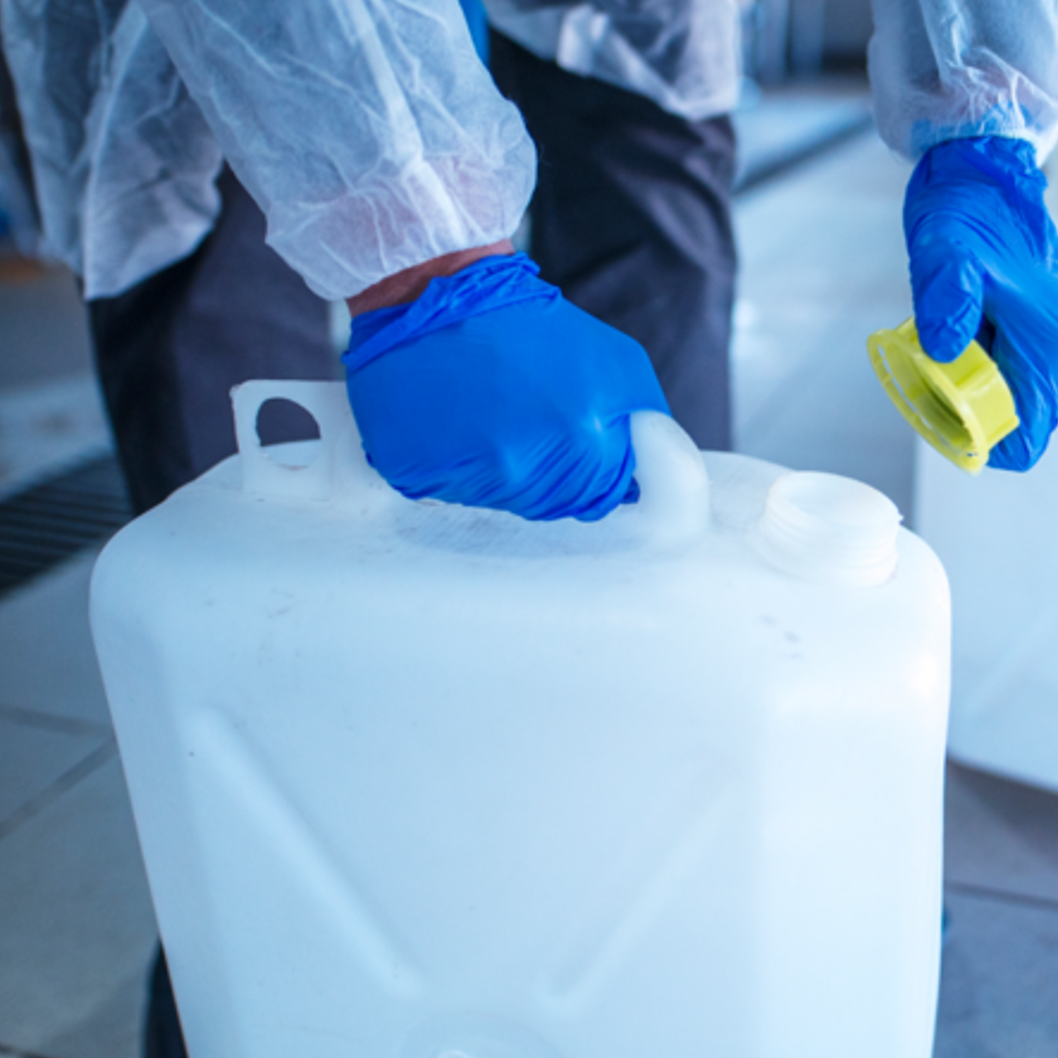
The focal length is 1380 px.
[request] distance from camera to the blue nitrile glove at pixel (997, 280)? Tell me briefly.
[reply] Around 21.1 inches.
